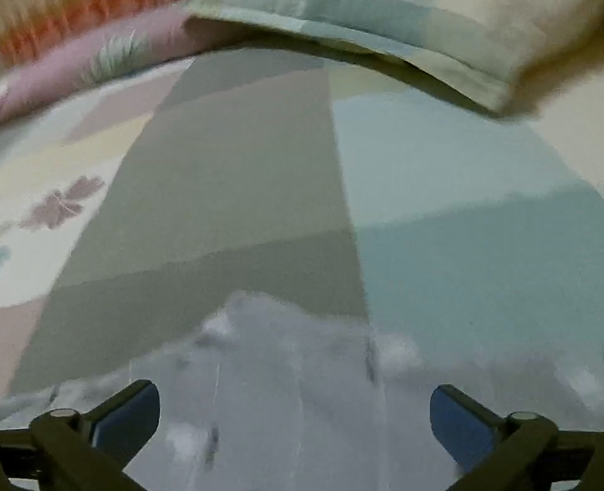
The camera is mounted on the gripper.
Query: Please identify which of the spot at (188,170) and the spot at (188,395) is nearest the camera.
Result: The spot at (188,395)
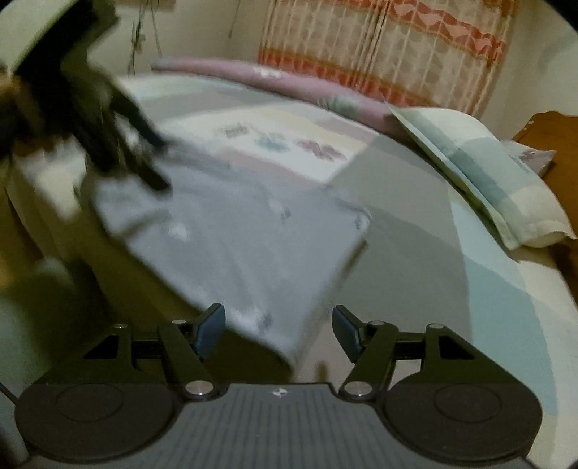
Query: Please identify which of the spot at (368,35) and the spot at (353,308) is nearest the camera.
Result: The spot at (353,308)
